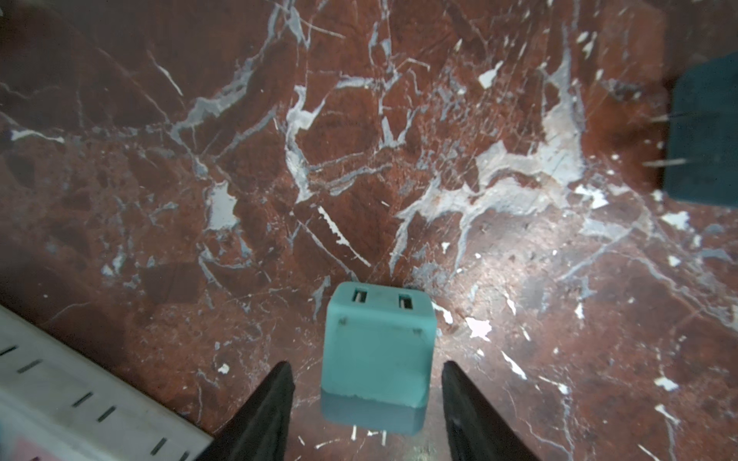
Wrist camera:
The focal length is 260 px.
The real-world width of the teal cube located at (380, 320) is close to 0.039 metres.
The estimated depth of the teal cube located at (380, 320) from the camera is 0.091 metres.
